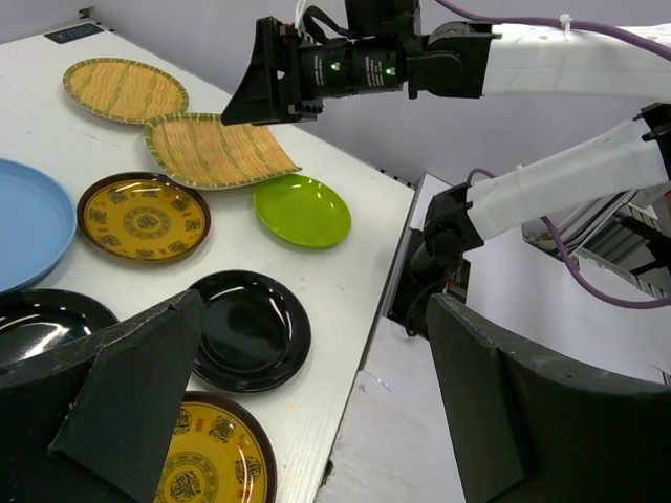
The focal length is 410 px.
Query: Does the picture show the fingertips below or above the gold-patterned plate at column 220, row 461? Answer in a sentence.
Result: The fingertips appear above the gold-patterned plate at column 220, row 461 in the picture.
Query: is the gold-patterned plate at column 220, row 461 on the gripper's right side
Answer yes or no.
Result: no
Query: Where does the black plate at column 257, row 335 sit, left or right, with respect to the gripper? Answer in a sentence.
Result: To reach the black plate at column 257, row 335, the hand has to go left.
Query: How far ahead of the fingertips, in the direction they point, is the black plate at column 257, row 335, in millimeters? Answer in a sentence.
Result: The forward offset of the black plate at column 257, row 335 from the gripper's fingertips along the approach axis is 139 millimeters.
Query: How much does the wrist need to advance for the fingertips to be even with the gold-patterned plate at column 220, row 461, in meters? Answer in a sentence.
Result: The fingertips would come level with the gold-patterned plate at column 220, row 461 after a forward move of 0.006 meters.
